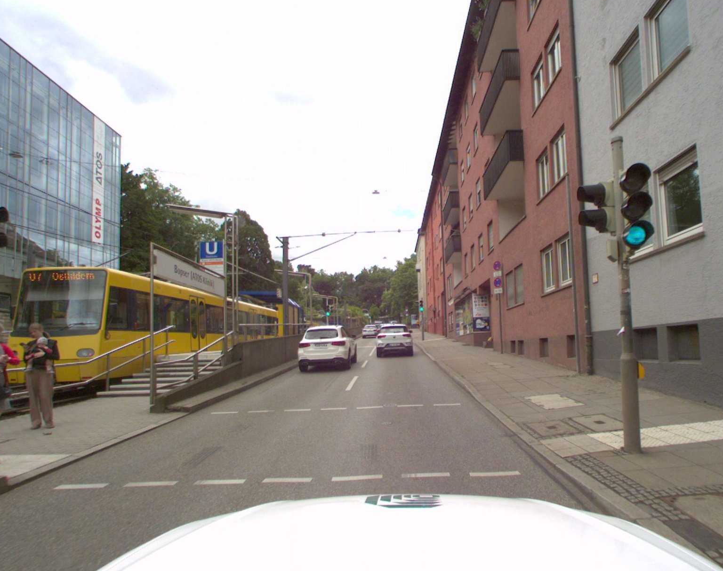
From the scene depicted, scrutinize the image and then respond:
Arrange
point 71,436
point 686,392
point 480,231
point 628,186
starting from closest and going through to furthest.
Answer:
point 628,186
point 686,392
point 71,436
point 480,231

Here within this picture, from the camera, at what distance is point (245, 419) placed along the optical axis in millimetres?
8146

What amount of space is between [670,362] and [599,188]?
395 cm

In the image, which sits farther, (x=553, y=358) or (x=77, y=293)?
(x=77, y=293)

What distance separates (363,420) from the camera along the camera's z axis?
24.6 feet

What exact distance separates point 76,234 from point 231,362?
29.8 m

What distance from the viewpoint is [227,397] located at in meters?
10.7

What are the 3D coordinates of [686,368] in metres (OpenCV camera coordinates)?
(5.01, 1.25, 6.59)

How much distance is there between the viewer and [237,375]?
1305cm

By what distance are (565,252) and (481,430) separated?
796 cm

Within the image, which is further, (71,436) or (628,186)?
(71,436)

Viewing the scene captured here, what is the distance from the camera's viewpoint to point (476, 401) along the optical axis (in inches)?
343

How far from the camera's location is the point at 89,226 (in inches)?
1513

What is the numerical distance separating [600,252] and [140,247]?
1786 inches

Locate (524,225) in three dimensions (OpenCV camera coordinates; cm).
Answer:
(547, -197, 1498)

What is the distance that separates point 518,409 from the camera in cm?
740

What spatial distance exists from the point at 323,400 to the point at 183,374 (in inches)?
188

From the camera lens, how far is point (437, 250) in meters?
42.0

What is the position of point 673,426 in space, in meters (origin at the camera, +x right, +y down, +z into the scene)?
(3.96, 1.75, 5.36)

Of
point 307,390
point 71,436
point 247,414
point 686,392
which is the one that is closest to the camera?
point 686,392

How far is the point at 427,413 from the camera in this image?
7.77 metres

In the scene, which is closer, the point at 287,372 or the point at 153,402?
the point at 153,402

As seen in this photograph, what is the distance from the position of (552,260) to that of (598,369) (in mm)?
4158
